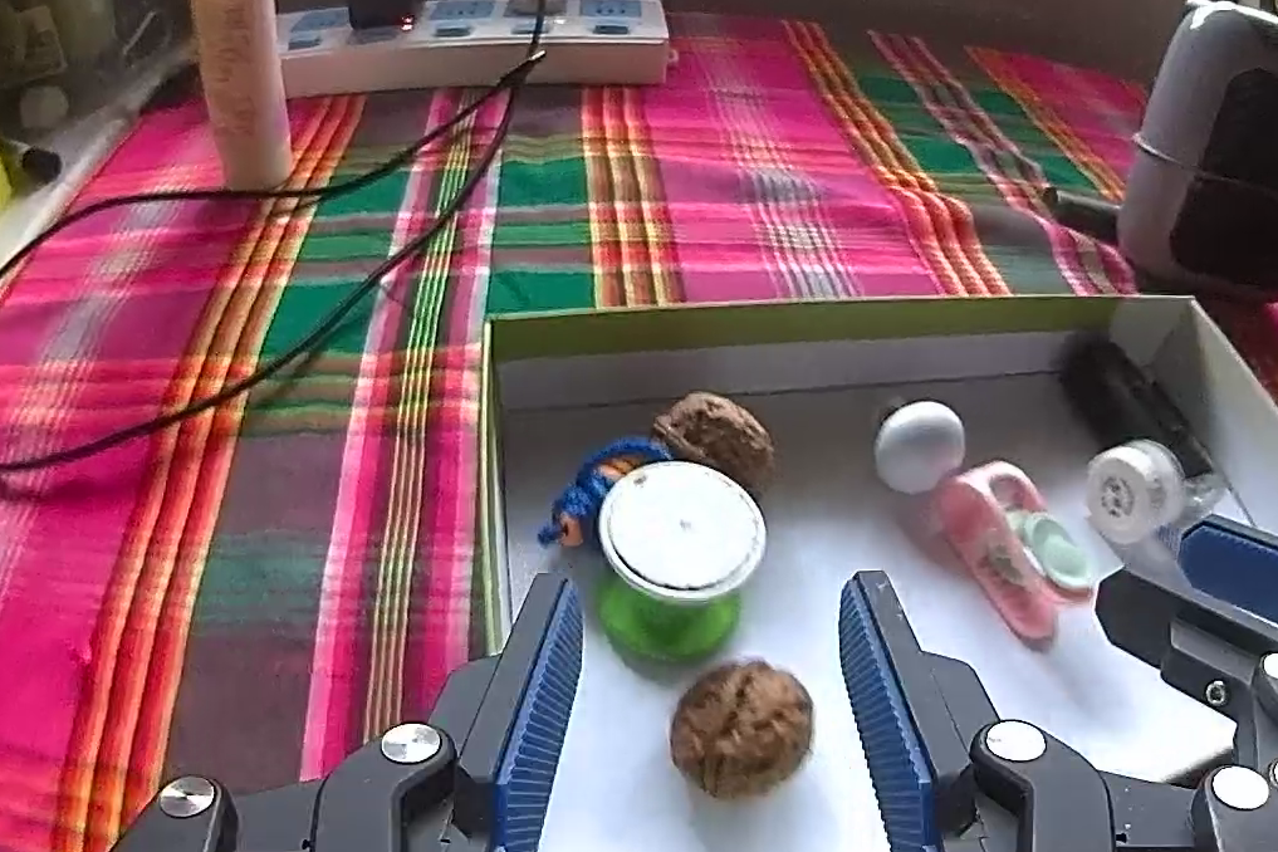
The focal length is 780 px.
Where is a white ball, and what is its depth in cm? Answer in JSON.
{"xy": [920, 446], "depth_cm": 19.8}
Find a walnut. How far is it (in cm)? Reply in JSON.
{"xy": [742, 725], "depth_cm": 13.8}
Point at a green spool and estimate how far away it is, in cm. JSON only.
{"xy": [679, 556], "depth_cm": 15.3}
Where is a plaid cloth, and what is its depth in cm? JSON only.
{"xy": [207, 486], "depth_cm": 18.6}
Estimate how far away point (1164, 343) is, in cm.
25.6
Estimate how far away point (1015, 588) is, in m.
0.19
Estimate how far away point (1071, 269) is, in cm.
30.8
